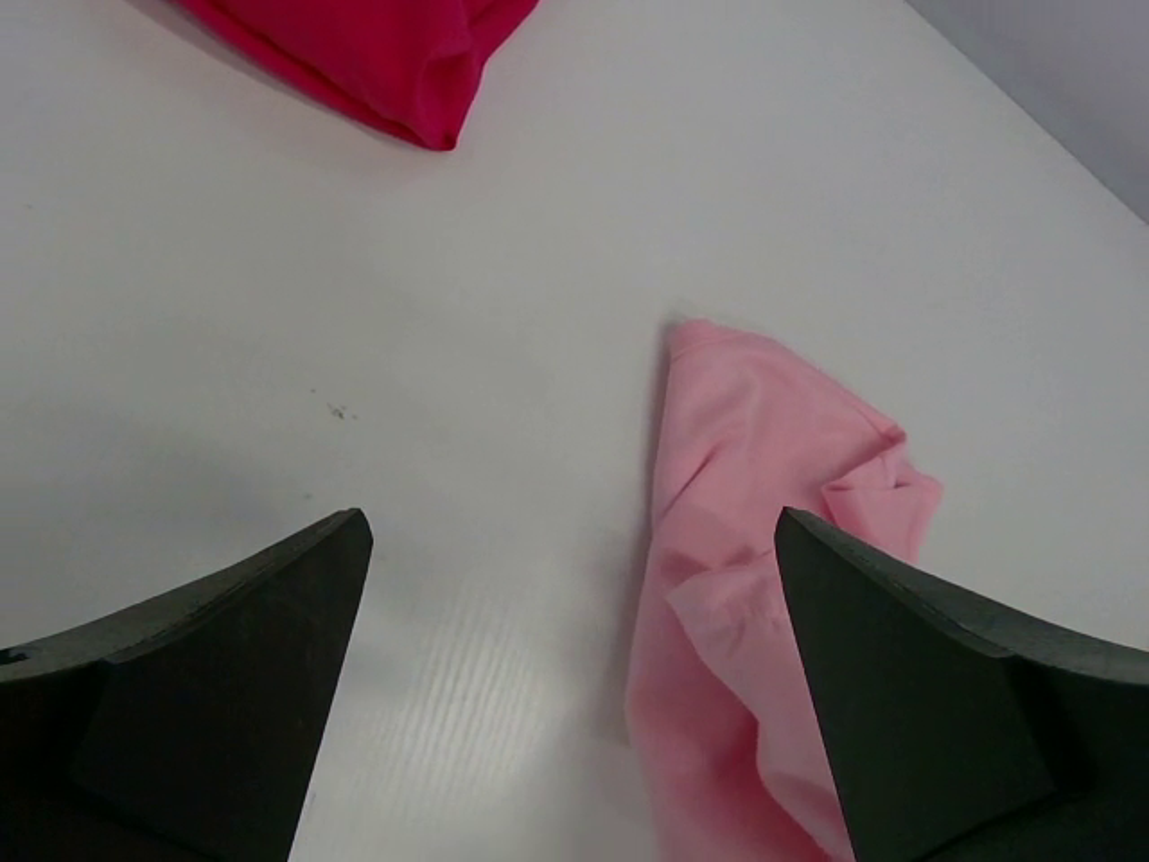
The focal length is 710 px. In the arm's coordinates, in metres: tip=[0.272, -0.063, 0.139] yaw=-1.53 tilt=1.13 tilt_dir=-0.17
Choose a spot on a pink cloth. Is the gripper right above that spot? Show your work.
Pink cloth: pixel (763, 435)
Where the gripper would land: (433, 552)
Offset right in the picture: about 0.163 m
Offset up in the picture: about 0.060 m
Picture right, in the arm's axes = (cos(yaw), sin(yaw)) = (cos(-1.53), sin(-1.53)) = (0.041, -0.999)
Picture up, in the arm's axes = (-sin(yaw), cos(yaw)) = (0.999, 0.041)
Move = offset right * picture right + offset up * picture up = 0.163 * (0.041, -0.999) + 0.060 * (0.999, 0.041) = (0.067, -0.160) m
New position = tip + move = (0.272, -0.063) + (0.067, -0.160) = (0.339, -0.223) m
Length of the move = sqrt(0.067^2 + (-0.160)^2) = 0.173 m
Lined up (within 0.02 m)? 0.173 >= 0.02, so no
